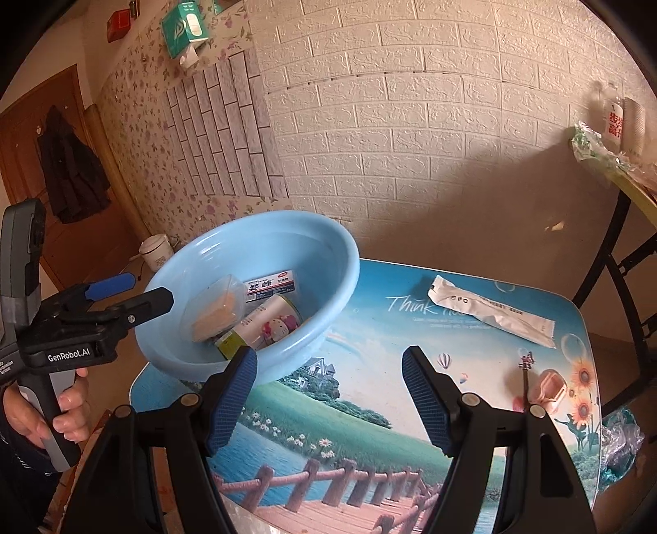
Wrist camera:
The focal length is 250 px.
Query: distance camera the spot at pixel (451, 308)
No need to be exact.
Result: 27 cm
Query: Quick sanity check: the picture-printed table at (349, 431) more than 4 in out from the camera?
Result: yes
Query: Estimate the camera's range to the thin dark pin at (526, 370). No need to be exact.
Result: 20 cm
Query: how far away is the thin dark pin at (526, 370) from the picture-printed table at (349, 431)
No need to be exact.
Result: 20 cm
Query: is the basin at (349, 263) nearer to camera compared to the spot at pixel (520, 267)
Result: yes
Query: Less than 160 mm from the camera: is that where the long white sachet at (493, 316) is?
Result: no
